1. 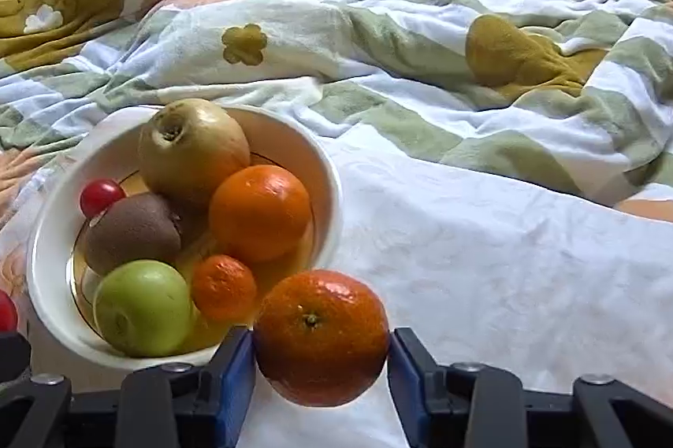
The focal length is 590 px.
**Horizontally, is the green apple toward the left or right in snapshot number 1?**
Left

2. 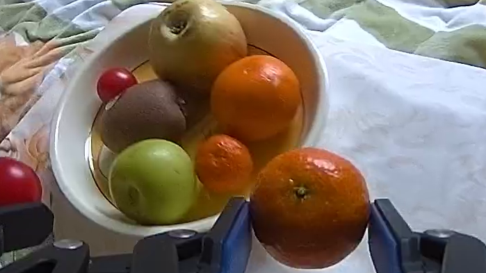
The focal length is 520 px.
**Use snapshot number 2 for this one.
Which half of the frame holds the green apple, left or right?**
Left

